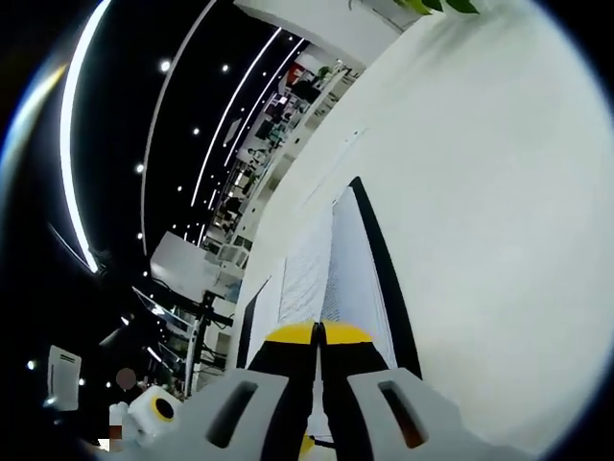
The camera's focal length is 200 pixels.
(1) What's the distance to the spot at pixel (157, 121) from the camera position (cm)?
Solution: 219
(2) What's the distance to the spot at pixel (216, 280) from the camera position (cm)?
Solution: 411
(3) What's the distance to the spot at pixel (269, 227) from the camera position (cm)?
Solution: 78
(4) What's the distance to the spot at pixel (375, 369) from the camera position (cm)?
Solution: 6
(5) What's the distance to the spot at pixel (230, 303) from the camera position (cm)?
Solution: 205
